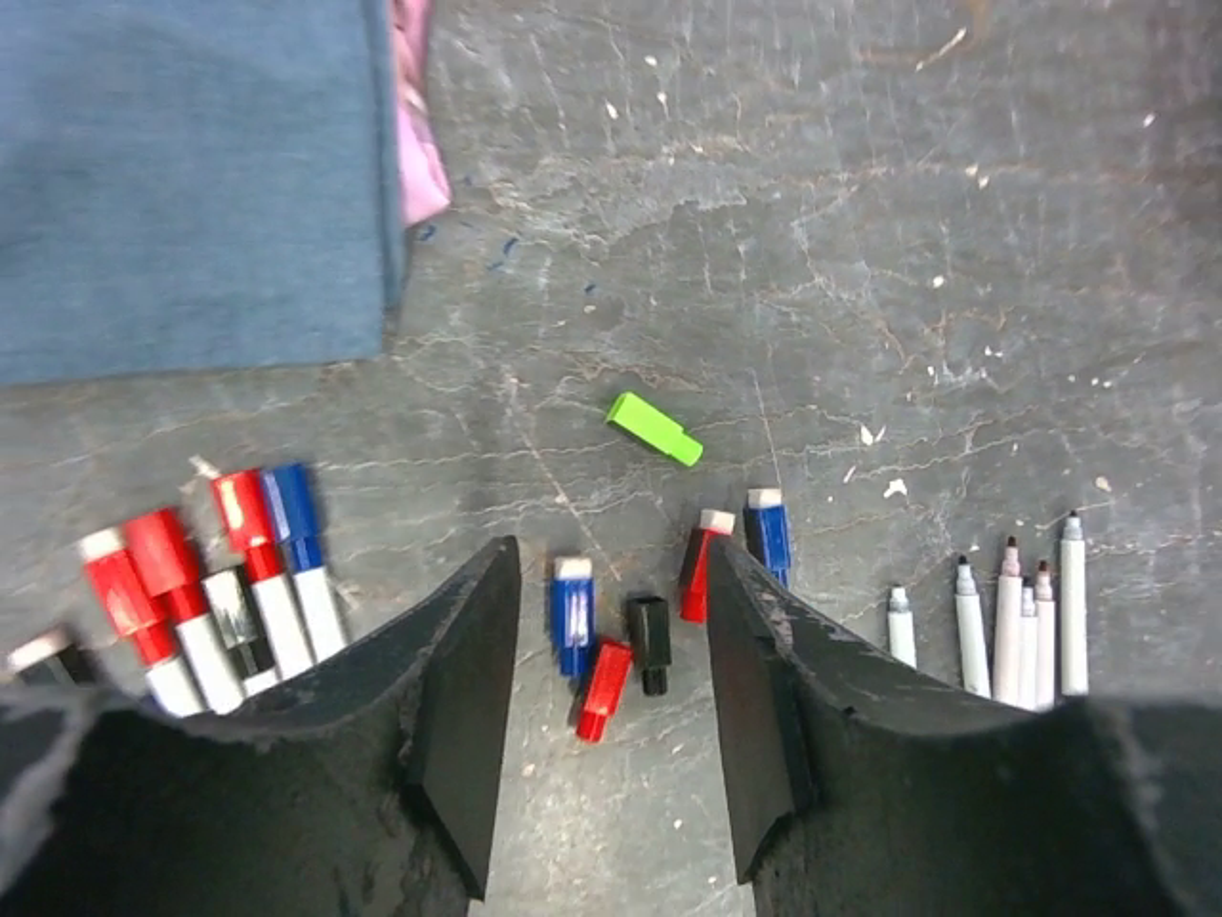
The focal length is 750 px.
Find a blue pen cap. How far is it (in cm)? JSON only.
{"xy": [287, 486], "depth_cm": 22.6}
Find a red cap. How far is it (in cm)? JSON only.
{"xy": [613, 663], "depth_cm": 25.2}
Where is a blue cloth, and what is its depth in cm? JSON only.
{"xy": [201, 218], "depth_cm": 20.0}
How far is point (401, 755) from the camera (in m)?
0.069
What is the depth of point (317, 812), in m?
0.052
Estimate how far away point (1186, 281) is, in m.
0.356
